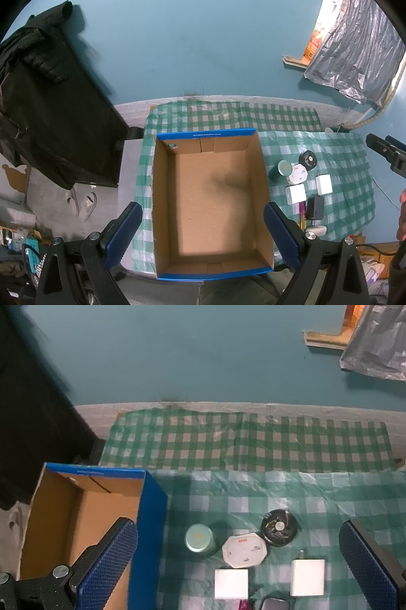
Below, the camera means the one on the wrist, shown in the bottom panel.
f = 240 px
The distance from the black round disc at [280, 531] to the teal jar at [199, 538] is 0.126 m.
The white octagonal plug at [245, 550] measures 0.069 m across.
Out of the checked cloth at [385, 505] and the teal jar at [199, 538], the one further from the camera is the checked cloth.
